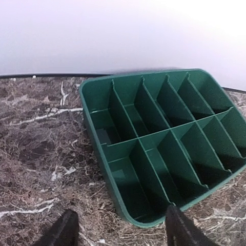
1. Order the spot at pixel (x=34, y=150) and the spot at pixel (x=101, y=238) by distance to the camera: which is closest?
spot at pixel (x=101, y=238)
2. i need the depth for the spot at pixel (x=82, y=65)
Answer in cm.
40.3
3. Where along the depth axis is the spot at pixel (x=92, y=223), counting from the camera (cm)?
23.4
